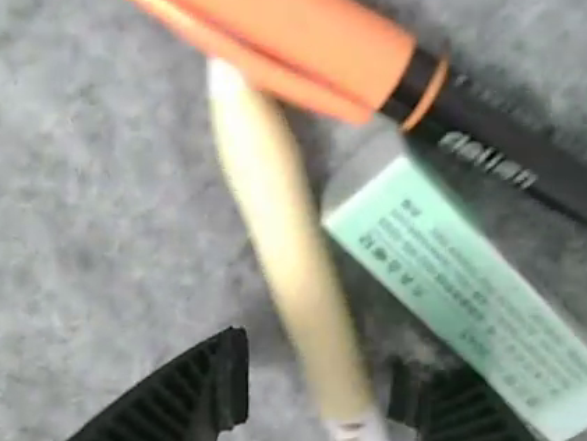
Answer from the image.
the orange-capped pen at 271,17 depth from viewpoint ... 0.09 metres.
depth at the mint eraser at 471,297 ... 0.10 metres.
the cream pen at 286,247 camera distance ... 0.10 metres.
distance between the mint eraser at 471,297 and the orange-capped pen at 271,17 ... 0.05 metres.
